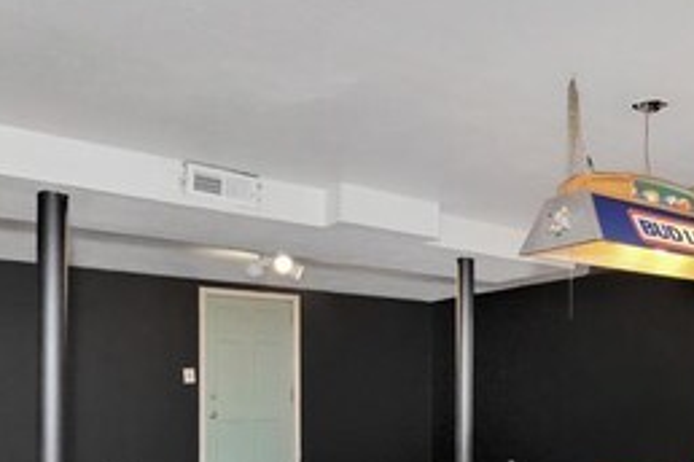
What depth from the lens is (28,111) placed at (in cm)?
318

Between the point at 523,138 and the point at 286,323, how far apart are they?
190 inches

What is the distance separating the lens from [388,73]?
2.48 m

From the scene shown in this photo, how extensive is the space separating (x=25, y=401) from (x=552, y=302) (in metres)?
4.27

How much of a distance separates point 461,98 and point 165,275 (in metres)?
4.84

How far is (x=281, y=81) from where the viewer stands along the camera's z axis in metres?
2.64

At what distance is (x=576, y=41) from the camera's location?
81.9 inches

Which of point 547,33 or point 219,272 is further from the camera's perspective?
point 219,272

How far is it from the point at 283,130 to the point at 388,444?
17.1ft

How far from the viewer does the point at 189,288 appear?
7062 millimetres

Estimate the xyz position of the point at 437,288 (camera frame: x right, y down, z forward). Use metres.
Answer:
(0.92, 0.58, 7.20)

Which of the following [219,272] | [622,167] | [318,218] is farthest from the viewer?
[219,272]

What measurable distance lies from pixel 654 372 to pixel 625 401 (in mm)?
393

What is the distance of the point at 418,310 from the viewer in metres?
8.06

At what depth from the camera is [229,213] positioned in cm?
374

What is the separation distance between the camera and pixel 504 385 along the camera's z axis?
6.67m

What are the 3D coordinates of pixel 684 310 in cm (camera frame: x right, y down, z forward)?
(243, 54, 479)

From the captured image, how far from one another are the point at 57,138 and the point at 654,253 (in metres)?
2.44

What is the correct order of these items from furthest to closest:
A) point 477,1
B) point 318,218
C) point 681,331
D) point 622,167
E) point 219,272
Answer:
point 219,272, point 681,331, point 318,218, point 622,167, point 477,1

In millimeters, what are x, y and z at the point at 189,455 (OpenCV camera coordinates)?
(-1341, 2038, 6775)

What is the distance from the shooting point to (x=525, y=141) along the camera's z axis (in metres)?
2.97

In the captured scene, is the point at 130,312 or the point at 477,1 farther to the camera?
the point at 130,312
